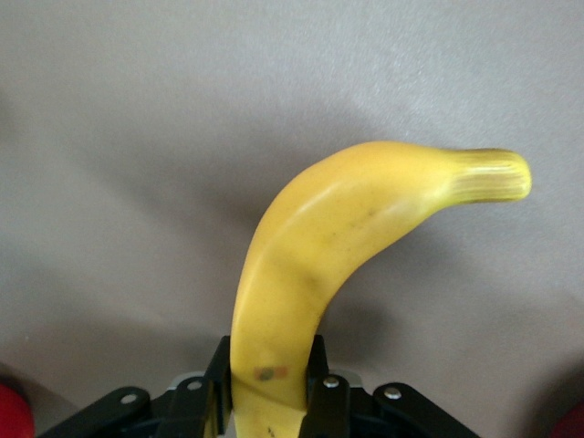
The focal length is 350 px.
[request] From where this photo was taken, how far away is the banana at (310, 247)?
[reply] Roughly 0.114 m.
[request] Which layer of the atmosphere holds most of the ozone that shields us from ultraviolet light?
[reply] The stratosphere
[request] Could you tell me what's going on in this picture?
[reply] A curved yellow banana is held by a black gripper in front of a plain grey surface. Soft shadows fall on the surface, and bits of something red show at the two bottom corners.
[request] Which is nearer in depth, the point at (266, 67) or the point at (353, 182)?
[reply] The point at (353, 182).
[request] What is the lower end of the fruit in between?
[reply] The lower end of the banana is between the two black jaws of the gripper.
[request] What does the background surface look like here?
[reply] Plain, smooth and grey
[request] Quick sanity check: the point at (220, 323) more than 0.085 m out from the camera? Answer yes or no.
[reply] Yes.
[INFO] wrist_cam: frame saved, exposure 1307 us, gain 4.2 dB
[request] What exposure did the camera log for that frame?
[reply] 1307 us
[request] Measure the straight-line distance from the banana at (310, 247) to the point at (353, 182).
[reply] Roughly 0.025 m.
